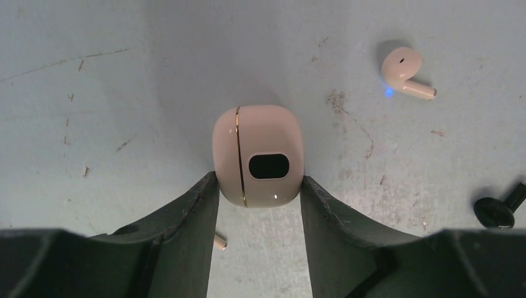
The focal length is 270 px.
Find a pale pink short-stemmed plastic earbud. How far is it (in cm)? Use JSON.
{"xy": [402, 62], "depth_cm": 12.3}
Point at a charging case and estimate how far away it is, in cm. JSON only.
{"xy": [256, 138], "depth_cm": 12.4}
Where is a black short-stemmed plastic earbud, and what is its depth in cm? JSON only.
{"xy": [494, 210], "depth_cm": 14.1}
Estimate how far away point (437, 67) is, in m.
0.129
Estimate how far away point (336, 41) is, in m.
0.129
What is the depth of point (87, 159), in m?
0.159
